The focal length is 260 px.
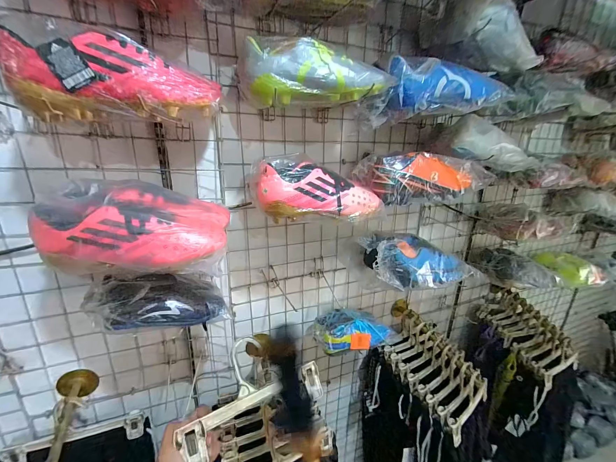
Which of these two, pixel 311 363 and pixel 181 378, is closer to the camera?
pixel 311 363

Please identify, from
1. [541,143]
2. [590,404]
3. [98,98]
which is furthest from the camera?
[590,404]

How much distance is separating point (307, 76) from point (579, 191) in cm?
110.0

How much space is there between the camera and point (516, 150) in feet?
2.127

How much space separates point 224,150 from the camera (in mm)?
565

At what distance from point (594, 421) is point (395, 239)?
183.4 centimetres

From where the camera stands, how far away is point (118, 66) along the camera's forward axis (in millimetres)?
331

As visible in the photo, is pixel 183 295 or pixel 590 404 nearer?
pixel 183 295

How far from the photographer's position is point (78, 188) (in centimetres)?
39.9

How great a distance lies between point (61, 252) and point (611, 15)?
1.586 m

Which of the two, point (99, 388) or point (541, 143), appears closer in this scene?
point (99, 388)

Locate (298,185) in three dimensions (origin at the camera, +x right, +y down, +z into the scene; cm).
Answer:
(-1.8, -8.1, 47.1)

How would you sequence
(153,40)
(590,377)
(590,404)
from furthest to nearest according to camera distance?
(590,377) > (590,404) > (153,40)

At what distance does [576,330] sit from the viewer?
5.091 feet

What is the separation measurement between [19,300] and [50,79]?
1.465 ft

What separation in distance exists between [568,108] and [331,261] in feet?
2.385

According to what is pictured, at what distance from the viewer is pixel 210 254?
41.5 cm

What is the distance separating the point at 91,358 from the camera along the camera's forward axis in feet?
1.942

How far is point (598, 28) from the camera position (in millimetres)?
866

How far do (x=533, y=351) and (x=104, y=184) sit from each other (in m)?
1.284

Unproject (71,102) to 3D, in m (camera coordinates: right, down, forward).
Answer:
(-0.300, -0.163, 0.334)

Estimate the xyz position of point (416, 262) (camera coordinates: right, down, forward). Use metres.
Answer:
(0.261, 0.077, 0.634)

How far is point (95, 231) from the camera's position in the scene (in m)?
0.361
